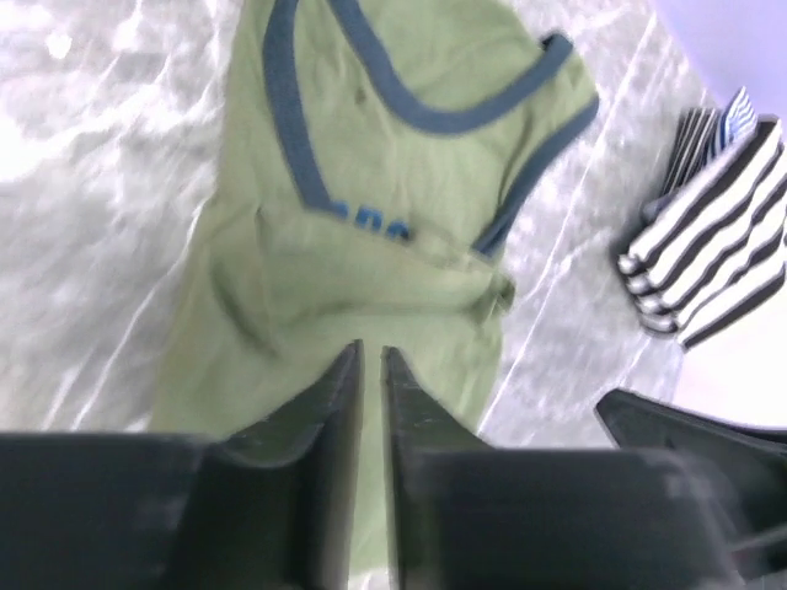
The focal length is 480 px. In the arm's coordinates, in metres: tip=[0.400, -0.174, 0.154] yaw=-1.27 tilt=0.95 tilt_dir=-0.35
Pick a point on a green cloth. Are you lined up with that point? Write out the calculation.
Green cloth: pixel (288, 282)
Going straight down, the gripper lands at: (226, 300)
Offset right in the picture ≈ 0.038 m
Offset up in the picture ≈ 0.005 m
Picture right, in the arm's axes = (cos(yaw), sin(yaw)) = (cos(-1.27), sin(-1.27)) = (0.296, -0.955)
Picture up, in the arm's axes = (-sin(yaw), cos(yaw)) = (0.955, 0.296)
Move = offset right × picture right + offset up × picture up = 0.038 × (0.296, -0.955) + 0.005 × (0.955, 0.296) = (0.016, -0.035) m
Goal = tip + move = (0.400, -0.174) + (0.016, -0.035) = (0.416, -0.209) m
Length of the move = √(0.016² + (-0.035)²) = 0.038 m
Lined up (within 0.02 m)? 0.038 ≥ 0.02, so no
